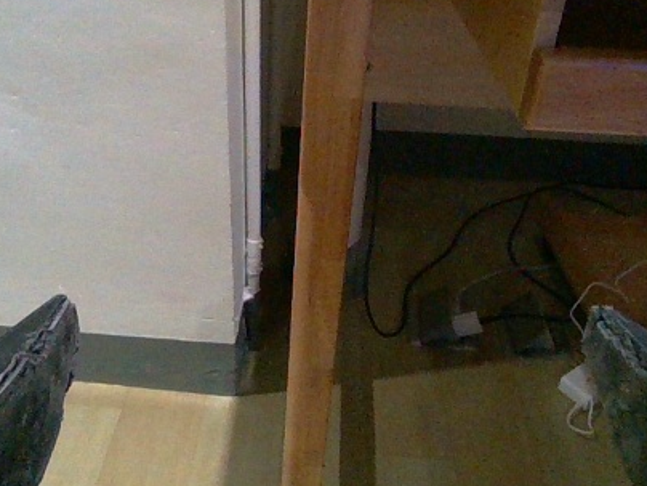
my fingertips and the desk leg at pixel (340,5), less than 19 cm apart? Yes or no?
no
